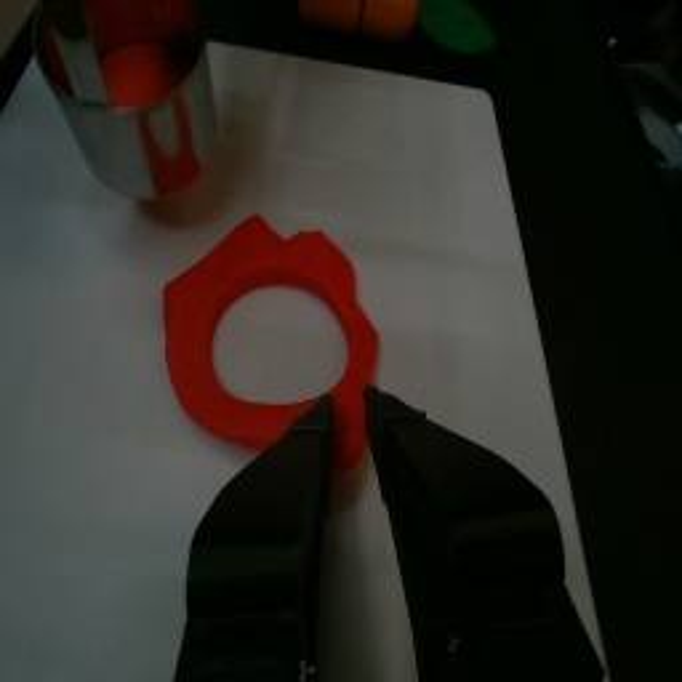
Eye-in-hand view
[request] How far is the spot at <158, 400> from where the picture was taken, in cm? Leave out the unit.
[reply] 16.1
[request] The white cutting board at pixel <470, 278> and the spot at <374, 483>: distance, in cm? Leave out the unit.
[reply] 9.8
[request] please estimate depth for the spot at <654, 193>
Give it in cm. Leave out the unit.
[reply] 26.2
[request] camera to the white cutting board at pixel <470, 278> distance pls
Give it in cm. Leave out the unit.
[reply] 21.0
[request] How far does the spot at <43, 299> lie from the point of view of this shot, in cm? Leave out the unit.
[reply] 17.2
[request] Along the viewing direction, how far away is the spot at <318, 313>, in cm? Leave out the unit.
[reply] 18.3
